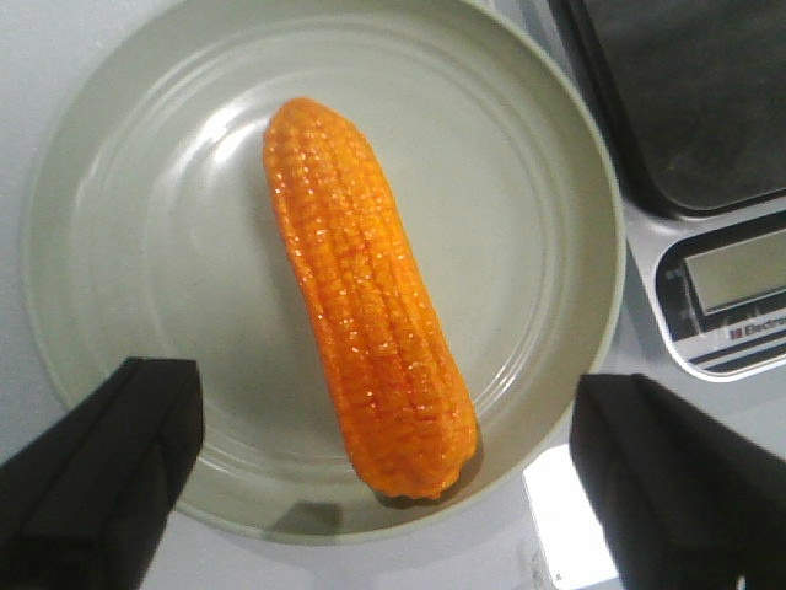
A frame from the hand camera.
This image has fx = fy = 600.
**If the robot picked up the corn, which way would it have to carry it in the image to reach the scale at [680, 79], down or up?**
up

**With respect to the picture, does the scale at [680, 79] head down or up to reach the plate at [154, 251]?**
down

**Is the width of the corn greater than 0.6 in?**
yes

